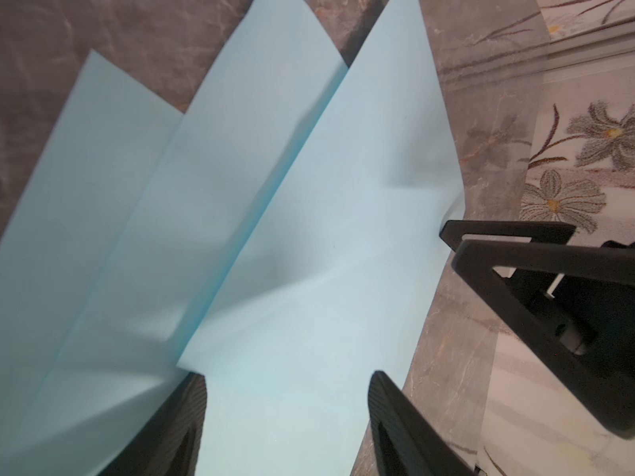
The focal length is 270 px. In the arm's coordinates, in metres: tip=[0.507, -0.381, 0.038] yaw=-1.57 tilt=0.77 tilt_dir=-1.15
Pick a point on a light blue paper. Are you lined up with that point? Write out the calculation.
Light blue paper: pixel (116, 124)
Going straight down, the gripper lands at: (250, 359)
Gap right in the image ≈ -0.040 m
Gap up in the image ≈ 0.081 m
Image right, in the arm's axes = (cos(yaw), sin(yaw)) = (cos(-1.57), sin(-1.57)) = (0.001, -1.000)
Image up, in the arm's axes = (-sin(yaw), cos(yaw)) = (1.000, 0.001)
Move = gap right × image right + gap up × image up = -0.040 × (0.001, -1.000) + 0.081 × (1.000, 0.001) = (0.081, 0.040) m
New position = tip + move = (0.507, -0.381) + (0.081, 0.040) = (0.588, -0.341) m
Distance to move = √(0.081² + 0.040²) = 0.090 m
Lined up (within 0.02 m)? 0.090 ≥ 0.02, so no
